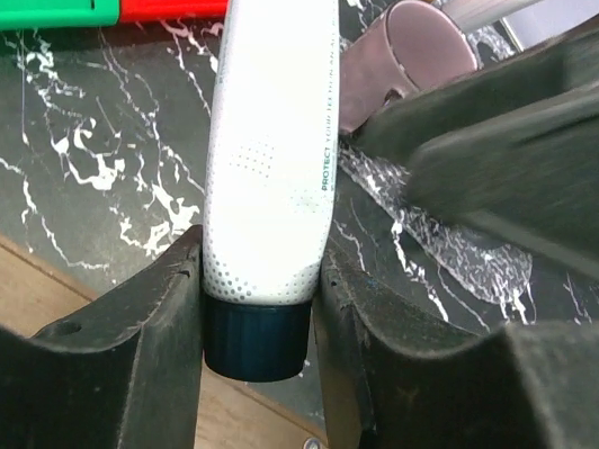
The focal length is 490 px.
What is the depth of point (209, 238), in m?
0.116
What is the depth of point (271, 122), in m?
0.112
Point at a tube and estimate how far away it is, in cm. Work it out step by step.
Location: (271, 153)
Endpoints: (210, 140), (336, 149)
Span in pixels = sqrt((336 - 210)^2 + (149 - 140)^2) = 126 px
True span: about 3.0 cm
Distance from the camera = focal length * true span / span in pixels = 490 * 3.0 / 126 = 11.7 cm
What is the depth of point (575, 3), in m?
0.588
